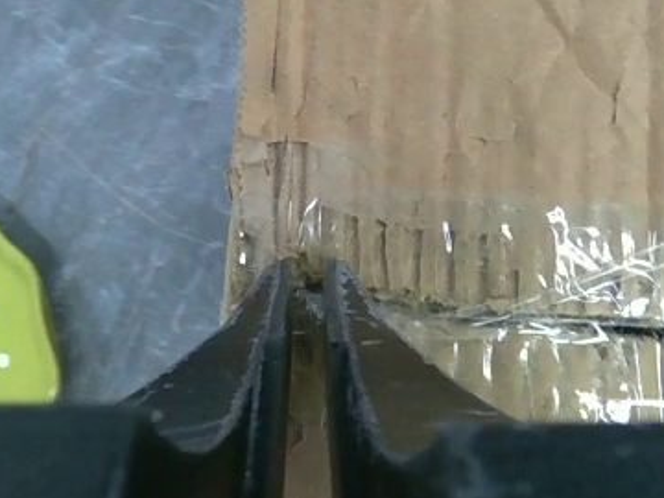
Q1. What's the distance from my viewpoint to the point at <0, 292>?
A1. Estimated at 35.7 centimeters.

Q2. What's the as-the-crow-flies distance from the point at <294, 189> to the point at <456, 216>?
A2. Estimated: 3.4 centimeters.

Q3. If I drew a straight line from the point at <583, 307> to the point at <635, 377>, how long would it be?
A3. It's about 1.7 centimeters.

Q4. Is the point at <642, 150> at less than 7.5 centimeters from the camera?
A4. No.

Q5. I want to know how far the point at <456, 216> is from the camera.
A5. 15.0 centimeters or so.

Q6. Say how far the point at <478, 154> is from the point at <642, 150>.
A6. About 3.5 centimeters.

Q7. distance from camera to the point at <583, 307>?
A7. It's about 14.9 centimeters away.

